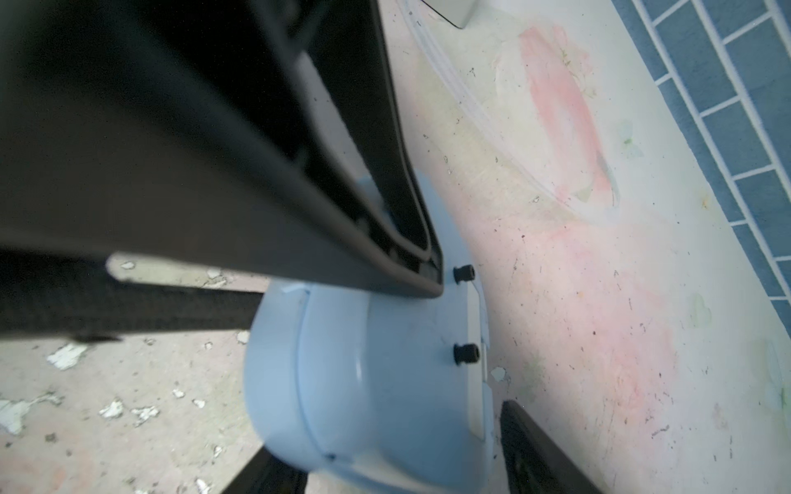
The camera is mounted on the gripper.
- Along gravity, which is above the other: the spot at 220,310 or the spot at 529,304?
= spot at 220,310
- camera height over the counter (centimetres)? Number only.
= 16.2
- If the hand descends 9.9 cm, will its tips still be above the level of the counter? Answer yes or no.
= no
